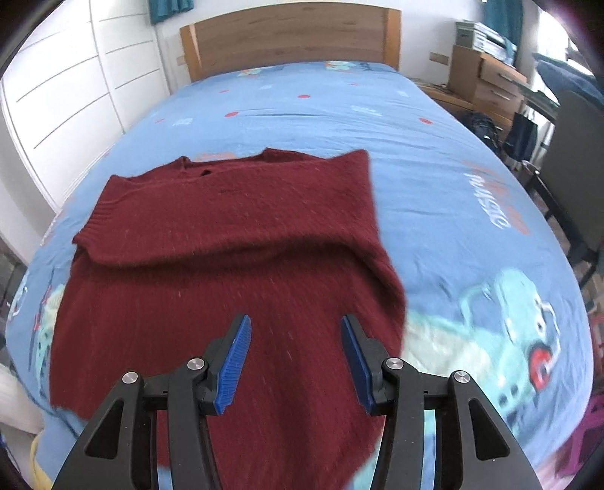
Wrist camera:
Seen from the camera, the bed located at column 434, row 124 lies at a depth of 20.0 inches.
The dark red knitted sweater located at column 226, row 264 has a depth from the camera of 9.8 inches.
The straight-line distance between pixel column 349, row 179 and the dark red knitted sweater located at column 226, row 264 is 8.2 inches.
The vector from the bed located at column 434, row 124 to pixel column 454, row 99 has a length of 39.9 inches.
